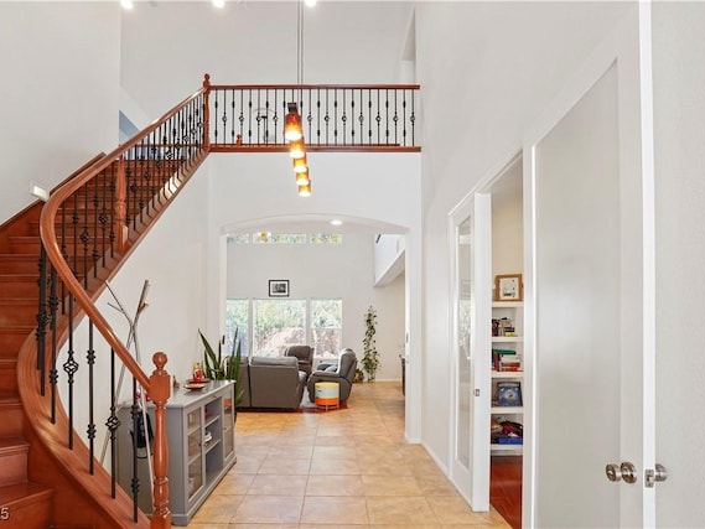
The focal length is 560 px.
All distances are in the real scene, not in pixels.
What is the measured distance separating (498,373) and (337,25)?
17.8ft

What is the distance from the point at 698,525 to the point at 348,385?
8148mm

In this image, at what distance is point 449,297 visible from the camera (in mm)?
4887

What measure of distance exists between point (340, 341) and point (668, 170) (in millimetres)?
12203

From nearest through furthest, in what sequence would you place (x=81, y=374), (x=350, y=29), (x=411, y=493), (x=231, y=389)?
1. (x=81, y=374)
2. (x=411, y=493)
3. (x=231, y=389)
4. (x=350, y=29)

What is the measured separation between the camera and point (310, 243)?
1380cm

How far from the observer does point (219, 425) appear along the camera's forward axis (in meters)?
4.89

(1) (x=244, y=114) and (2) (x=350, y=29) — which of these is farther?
(1) (x=244, y=114)

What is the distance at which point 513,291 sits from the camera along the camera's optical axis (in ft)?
18.0

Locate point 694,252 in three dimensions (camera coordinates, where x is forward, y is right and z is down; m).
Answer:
(1.47, 0.88, -0.03)

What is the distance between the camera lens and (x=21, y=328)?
3.13 metres

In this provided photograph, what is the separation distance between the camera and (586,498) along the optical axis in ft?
6.86

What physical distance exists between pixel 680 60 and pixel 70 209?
473 cm

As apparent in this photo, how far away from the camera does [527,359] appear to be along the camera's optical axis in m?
2.73

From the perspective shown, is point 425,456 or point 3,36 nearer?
point 3,36

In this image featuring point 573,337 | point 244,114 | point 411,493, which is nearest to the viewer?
point 573,337

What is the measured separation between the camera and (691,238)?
4.84ft

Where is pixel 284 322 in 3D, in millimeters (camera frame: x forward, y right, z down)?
(13667, -1671, 1425)

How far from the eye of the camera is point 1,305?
3426 mm

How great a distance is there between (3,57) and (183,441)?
3.18 metres

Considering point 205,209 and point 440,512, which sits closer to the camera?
point 440,512

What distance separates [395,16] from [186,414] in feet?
20.0

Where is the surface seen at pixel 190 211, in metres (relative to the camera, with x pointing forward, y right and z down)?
(6.16, -1.80, -0.59)
